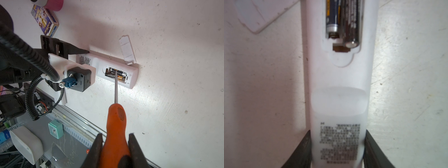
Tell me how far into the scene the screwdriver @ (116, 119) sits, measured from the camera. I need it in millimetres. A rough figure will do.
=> 94 mm.
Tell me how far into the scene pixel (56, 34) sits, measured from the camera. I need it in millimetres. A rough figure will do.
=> 314 mm.
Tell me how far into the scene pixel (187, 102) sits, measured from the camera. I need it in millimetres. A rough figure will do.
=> 199 mm.
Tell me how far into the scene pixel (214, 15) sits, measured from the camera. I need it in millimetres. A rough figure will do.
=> 148 mm.
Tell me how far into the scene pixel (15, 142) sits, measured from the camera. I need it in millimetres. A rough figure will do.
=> 667 mm.
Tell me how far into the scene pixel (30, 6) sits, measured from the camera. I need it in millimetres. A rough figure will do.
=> 332 mm.
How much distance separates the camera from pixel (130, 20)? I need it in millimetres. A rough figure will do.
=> 205 mm.
